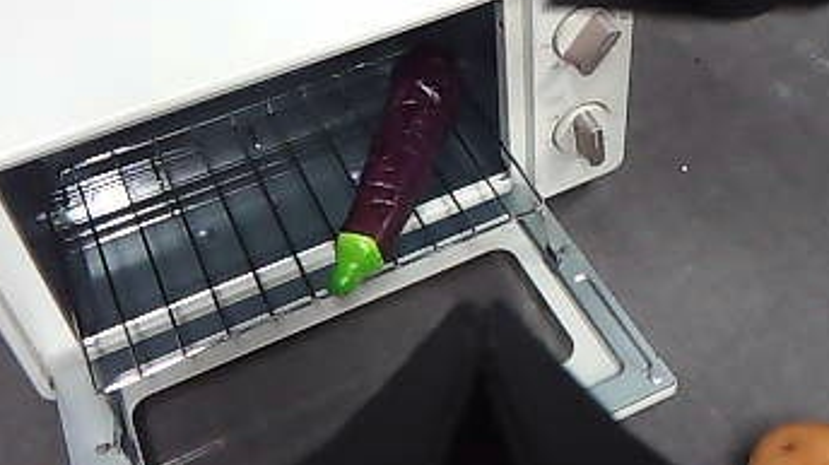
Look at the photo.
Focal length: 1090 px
Tell which is farther away: the oven or the eggplant.
the eggplant
Does the width of the eggplant exceed 2.7 in?
no
